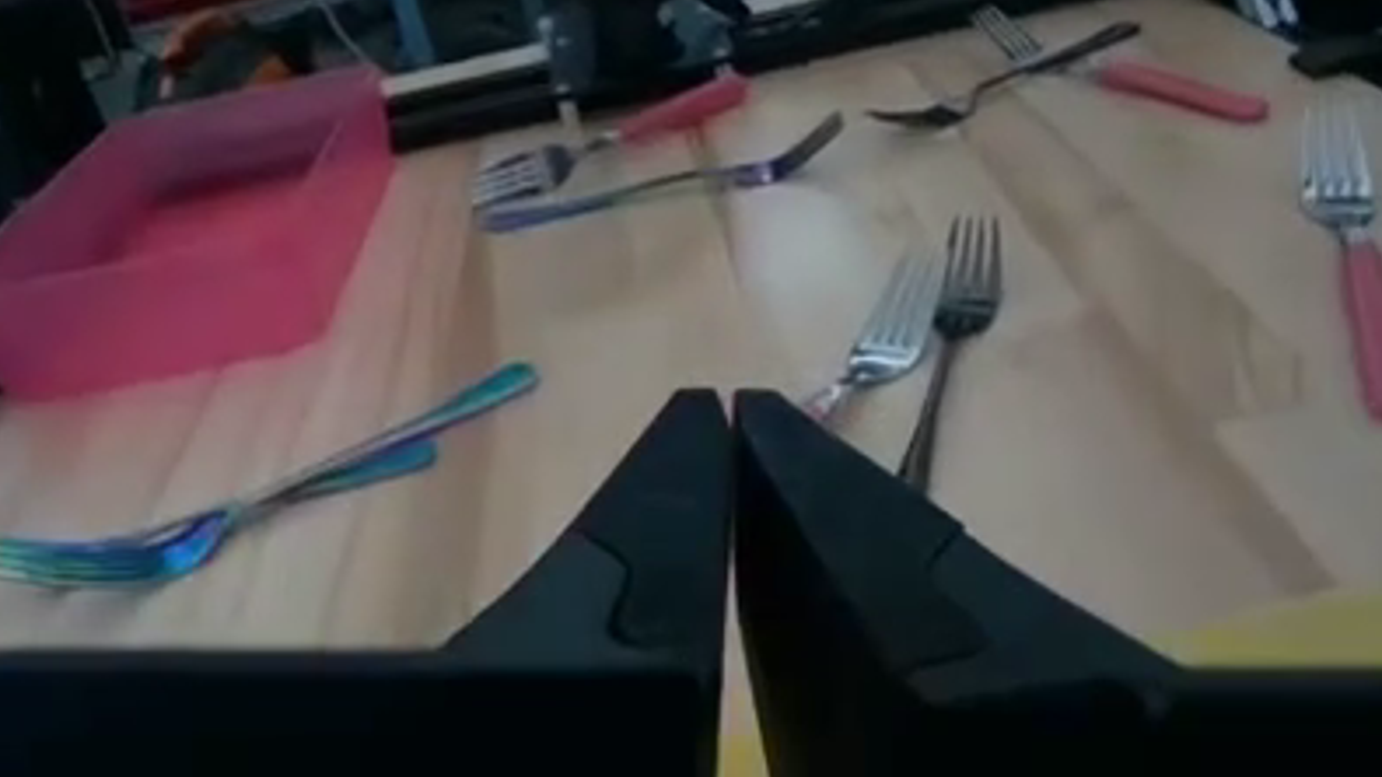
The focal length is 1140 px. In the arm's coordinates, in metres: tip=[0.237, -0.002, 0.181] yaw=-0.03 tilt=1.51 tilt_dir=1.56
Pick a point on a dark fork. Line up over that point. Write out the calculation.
Dark fork: pixel (970, 250)
Spot straight below the gripper: below the picture
Gap right in the picture ≈ 0.097 m
Gap up in the picture ≈ 0.363 m
Picture right, in the arm's axes = (cos(yaw), sin(yaw)) = (cos(-0.03), sin(-0.03)) = (1.000, -0.030)
Picture up, in the arm's axes = (-sin(yaw), cos(yaw)) = (0.030, 1.000)
Move = gap right × picture right + gap up × picture up = 0.097 × (1.000, -0.030) + 0.363 × (0.030, 1.000) = (0.108, 0.360) m
New position = tip + move = (0.237, -0.002) + (0.108, 0.360) = (0.345, 0.358) m
Distance to move = √(0.108² + 0.360²) = 0.376 m
Lined up before the move (within 0.02 m)? 0.376 ≥ 0.02, so no
